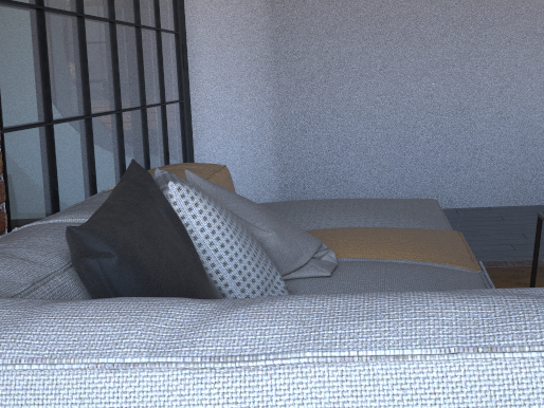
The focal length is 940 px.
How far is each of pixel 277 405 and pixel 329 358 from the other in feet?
0.24

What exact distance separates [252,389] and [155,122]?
11.9 ft

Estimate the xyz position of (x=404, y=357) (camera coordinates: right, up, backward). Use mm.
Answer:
(138, -160, -990)

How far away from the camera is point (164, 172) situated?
229 cm

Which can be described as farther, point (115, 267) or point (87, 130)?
point (87, 130)

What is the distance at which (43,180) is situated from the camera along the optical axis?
2997mm

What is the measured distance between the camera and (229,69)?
6149mm

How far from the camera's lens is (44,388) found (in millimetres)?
1030

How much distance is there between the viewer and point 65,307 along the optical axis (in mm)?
1139

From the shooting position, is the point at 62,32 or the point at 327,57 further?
the point at 327,57

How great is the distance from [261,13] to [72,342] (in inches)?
205

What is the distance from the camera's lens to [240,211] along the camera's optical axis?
7.73 ft

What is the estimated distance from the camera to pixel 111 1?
3836 mm

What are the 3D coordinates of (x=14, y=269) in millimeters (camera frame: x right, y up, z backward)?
(-417, -105, -1514)

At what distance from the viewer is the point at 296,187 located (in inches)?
245

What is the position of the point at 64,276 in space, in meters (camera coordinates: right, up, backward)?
(-0.35, -0.12, -1.57)

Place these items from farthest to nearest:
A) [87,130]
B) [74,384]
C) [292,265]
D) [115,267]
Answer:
1. [87,130]
2. [292,265]
3. [115,267]
4. [74,384]

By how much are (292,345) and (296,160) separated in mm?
5180

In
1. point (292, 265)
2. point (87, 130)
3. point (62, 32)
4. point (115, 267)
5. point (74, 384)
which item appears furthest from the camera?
point (87, 130)

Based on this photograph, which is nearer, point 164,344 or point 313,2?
point 164,344

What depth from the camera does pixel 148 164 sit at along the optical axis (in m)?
4.36

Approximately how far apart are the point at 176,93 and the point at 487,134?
2.14 metres

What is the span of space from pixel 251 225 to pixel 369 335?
1.25 m
